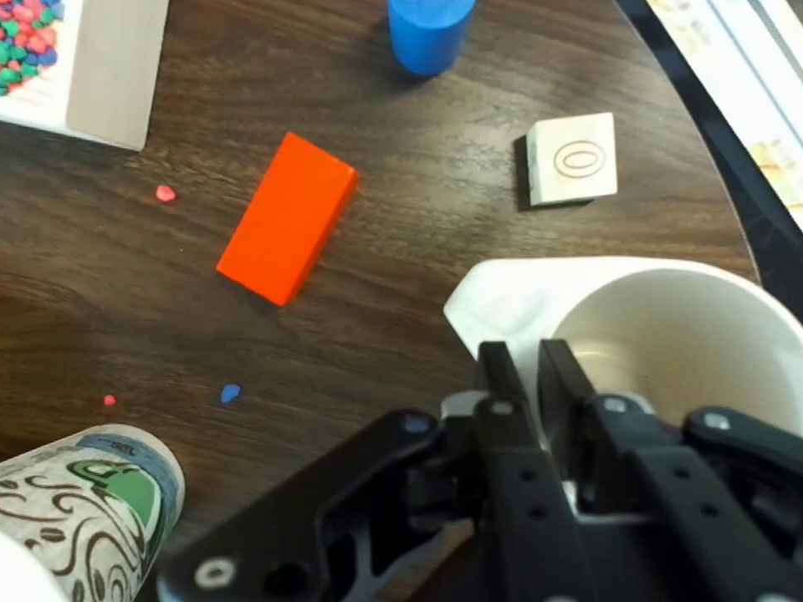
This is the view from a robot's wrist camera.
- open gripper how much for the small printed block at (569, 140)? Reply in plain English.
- 32 mm wide.
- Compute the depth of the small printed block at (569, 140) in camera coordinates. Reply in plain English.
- That's 230 mm.
